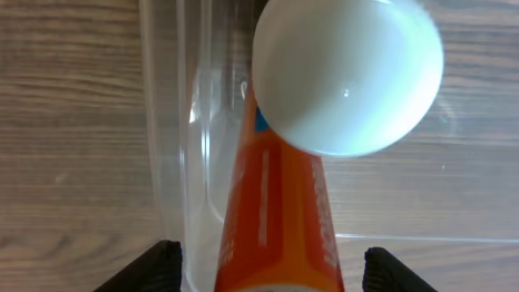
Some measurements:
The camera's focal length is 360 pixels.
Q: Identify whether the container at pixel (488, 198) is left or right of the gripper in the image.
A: Right.
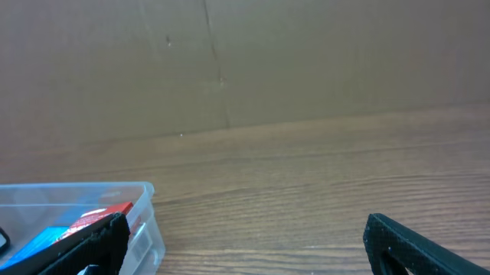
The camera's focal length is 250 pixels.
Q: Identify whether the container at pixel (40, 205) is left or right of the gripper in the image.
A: Left.
